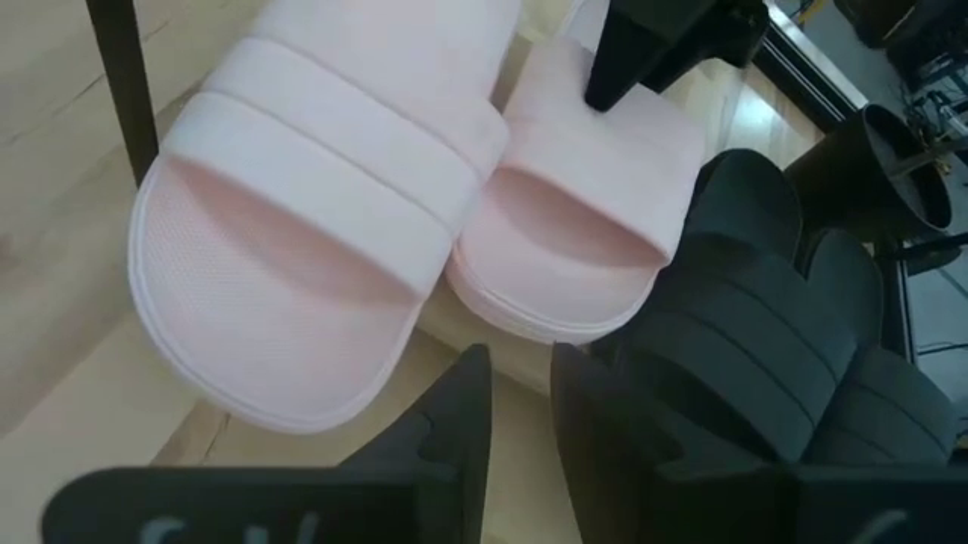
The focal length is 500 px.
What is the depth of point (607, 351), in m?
0.229
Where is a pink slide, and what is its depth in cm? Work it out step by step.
Location: (335, 144)
Edges: (184, 110), (452, 245)
Size in the image = sqrt((452 - 184)^2 + (245 - 110)^2) = 300 px
Physical size: about 9.0 cm
Distance = focal length * physical size / size in the image = 500 * 9.0 / 300 = 15.0 cm
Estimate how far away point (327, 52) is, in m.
0.153
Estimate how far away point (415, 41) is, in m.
0.166
